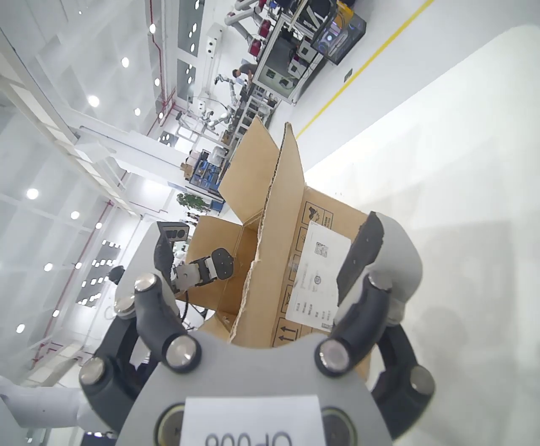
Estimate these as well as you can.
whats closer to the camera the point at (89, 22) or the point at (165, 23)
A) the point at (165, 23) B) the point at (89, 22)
B)
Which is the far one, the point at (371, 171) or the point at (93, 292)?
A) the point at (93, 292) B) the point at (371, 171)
A)
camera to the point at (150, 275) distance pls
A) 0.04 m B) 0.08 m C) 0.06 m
B)
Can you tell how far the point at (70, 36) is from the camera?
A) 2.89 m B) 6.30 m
A)
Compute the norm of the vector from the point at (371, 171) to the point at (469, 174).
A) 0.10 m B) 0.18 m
B)
